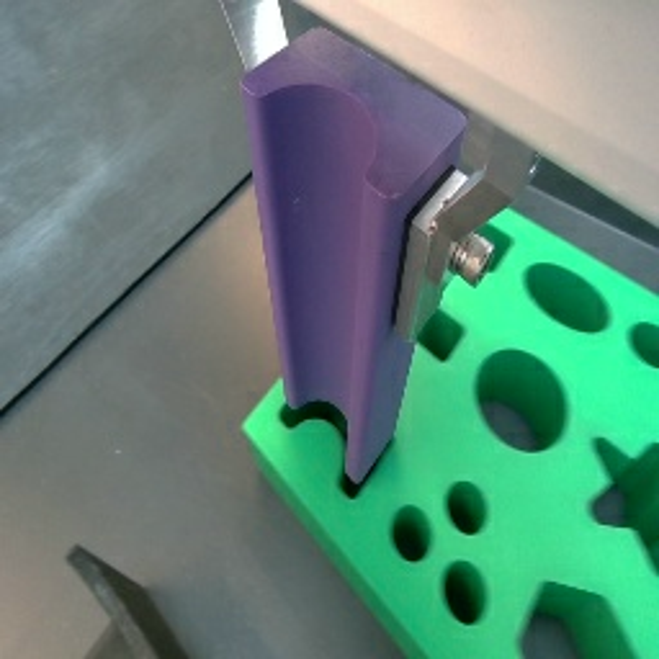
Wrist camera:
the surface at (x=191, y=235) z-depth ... 0.394 meters
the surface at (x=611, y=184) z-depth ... 0.065 meters
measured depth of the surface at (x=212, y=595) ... 0.245 meters
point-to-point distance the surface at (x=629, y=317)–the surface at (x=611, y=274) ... 0.028 meters
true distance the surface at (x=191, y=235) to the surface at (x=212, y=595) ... 0.251 meters
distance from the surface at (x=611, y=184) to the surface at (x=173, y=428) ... 0.292 meters
